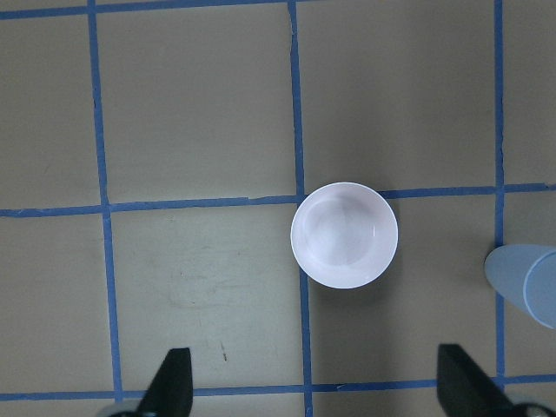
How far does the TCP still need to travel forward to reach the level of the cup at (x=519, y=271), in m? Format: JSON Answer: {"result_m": 0.237}
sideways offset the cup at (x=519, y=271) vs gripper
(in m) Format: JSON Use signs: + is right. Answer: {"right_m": 0.226}
